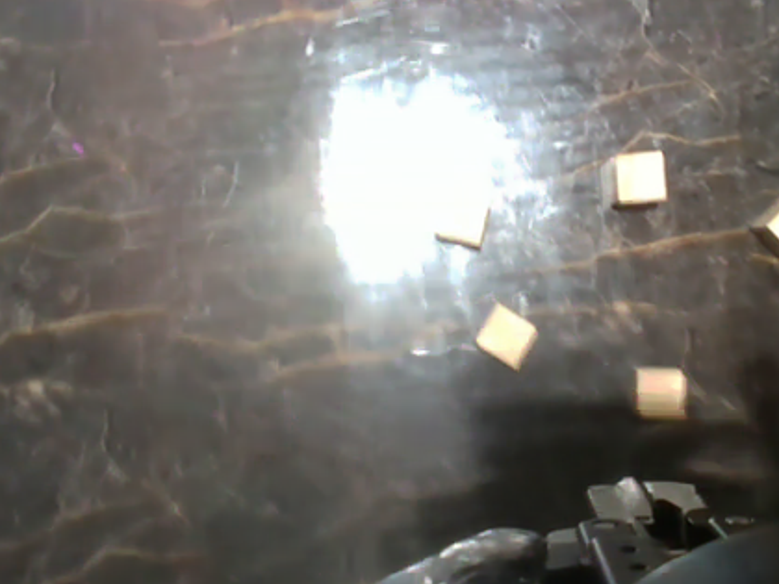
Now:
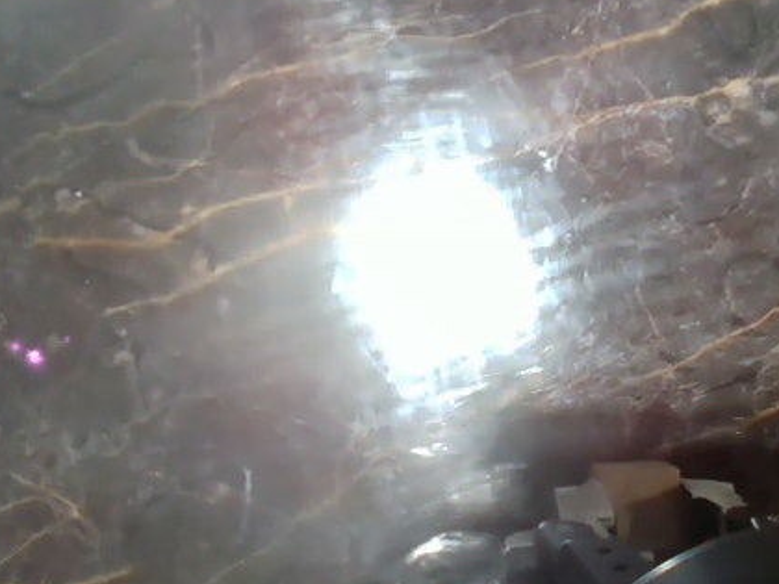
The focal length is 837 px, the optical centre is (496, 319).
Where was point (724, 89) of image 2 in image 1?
out of view
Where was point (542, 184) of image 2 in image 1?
[449, 10]
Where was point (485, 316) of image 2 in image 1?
[400, 87]
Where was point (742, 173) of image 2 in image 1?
[575, 24]
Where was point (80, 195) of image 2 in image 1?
out of view
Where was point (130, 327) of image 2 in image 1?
[174, 56]
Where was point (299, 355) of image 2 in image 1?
[279, 92]
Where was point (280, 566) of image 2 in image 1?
[250, 222]
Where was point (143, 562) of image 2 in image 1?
[164, 205]
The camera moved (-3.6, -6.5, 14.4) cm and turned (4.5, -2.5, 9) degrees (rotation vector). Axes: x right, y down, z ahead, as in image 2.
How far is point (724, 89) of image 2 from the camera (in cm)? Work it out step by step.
Match in image 1: out of view, so can't triangulate
Depth by eye ≈ 23.3 cm
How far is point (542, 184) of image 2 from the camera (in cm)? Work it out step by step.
Match in image 1: (449, 10)
Lens distortion: small
With the camera's turn undone = (449, 10) rotated by (-4.5, 2.5, -9) degrees = (445, 91)
Shift in x = 445 - 542 = -97 px
Pixels from centre = 445 - 496 = -51 px
Depth = (focal length * move right - pixels from centre * move ahead) / shift = (837 * (-3.6) - (-51) * 14.4) / (-97) = (-3013.2 - (-734.4)) / (-97) = -2278.8 / (-97) = 23.5 cm
